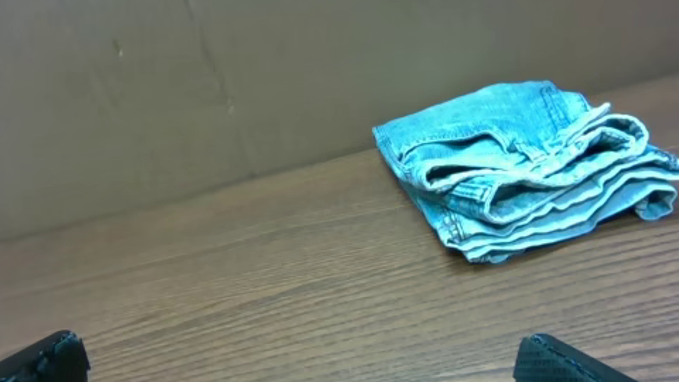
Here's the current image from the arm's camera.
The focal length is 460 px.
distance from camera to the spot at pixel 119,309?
17.4 inches
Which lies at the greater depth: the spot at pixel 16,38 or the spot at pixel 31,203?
The spot at pixel 31,203
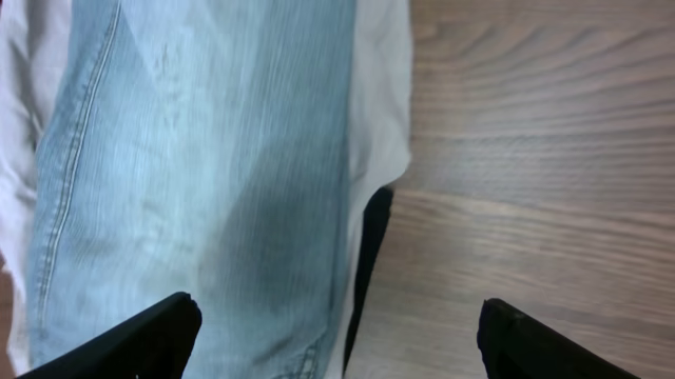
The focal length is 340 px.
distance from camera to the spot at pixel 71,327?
9.8 inches
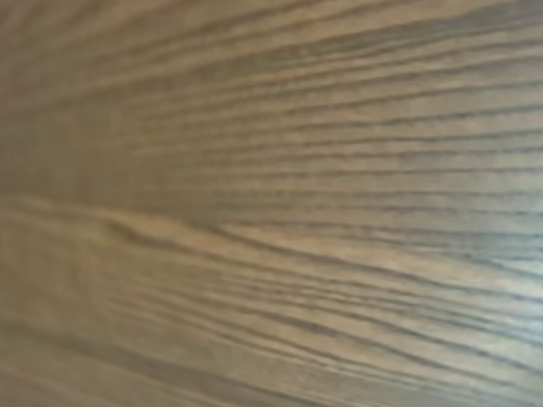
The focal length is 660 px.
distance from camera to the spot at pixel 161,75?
14.3 inches
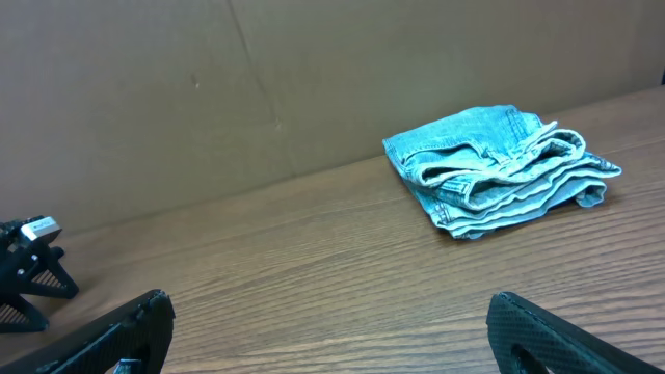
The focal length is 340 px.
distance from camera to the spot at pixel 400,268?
14.2 inches
